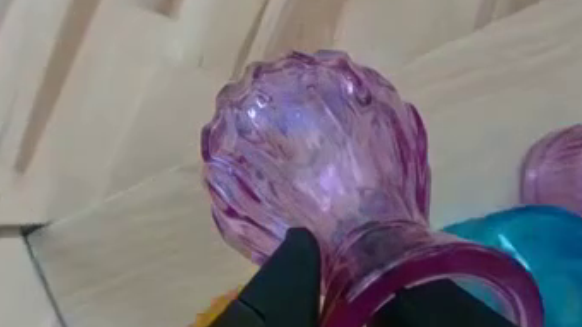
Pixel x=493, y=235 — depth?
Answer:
Around 20.7 centimeters.
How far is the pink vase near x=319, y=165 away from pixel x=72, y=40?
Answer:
That's roughly 24.7 centimeters.
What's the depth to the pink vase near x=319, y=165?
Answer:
That's 11.7 centimeters.
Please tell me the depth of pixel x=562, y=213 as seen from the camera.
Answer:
Maybe 21.1 centimeters.
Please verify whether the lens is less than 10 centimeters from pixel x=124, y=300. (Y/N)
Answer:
N
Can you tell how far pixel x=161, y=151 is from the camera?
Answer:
It's roughly 31.4 centimeters from the lens.
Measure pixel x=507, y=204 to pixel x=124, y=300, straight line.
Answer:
My estimate is 19.7 centimeters.
